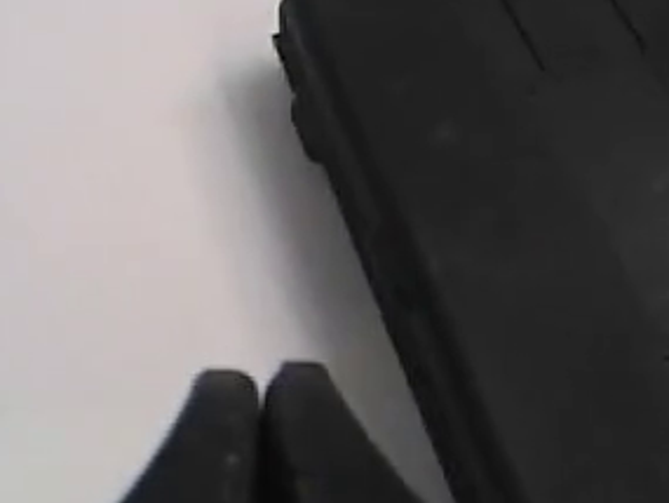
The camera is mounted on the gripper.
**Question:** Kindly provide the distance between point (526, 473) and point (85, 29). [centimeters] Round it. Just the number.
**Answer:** 27

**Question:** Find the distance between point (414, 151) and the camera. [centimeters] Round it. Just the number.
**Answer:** 38

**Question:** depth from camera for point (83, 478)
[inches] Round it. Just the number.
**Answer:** 15

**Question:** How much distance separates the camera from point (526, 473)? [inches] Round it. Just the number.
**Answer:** 13

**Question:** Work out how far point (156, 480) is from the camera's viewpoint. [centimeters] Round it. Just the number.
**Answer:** 9

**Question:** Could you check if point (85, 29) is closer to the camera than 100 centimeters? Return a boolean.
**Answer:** True

